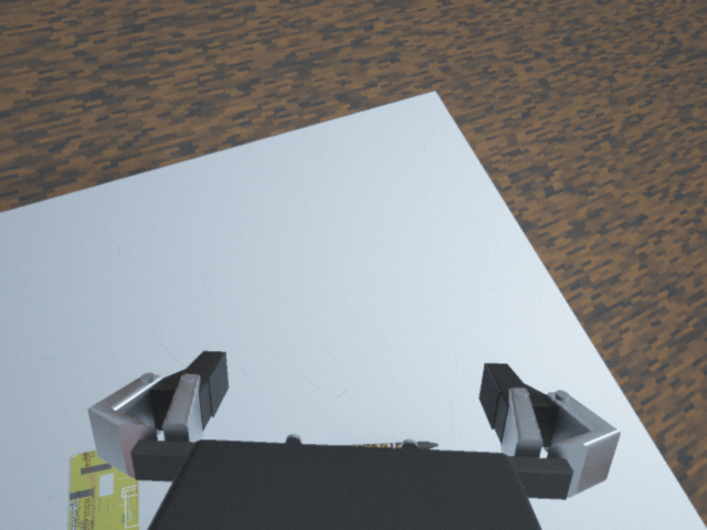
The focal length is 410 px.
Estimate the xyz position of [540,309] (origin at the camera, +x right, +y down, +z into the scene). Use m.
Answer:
(0.221, 0.053, 0.479)

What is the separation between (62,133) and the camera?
1.27 metres

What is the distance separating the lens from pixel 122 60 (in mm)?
1392

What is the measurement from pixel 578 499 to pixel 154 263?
1.640 ft

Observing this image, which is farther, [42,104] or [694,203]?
[694,203]

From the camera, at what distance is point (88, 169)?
1.24 m

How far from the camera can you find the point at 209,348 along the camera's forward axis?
405 millimetres

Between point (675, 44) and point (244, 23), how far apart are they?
197.5 centimetres

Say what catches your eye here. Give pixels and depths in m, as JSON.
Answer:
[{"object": "card", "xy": [102, 496], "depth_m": 0.349}]

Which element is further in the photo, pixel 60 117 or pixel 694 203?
pixel 694 203

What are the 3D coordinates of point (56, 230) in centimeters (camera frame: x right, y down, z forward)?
(-30.8, -3.6, 42.0)

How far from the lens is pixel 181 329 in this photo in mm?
407

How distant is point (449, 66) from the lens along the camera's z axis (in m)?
1.63

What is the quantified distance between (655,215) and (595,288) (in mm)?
443

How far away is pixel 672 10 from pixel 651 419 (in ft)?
6.56

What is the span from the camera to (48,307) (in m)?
0.39

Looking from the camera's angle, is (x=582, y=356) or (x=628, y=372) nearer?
(x=582, y=356)

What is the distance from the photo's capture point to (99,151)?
1.26 meters
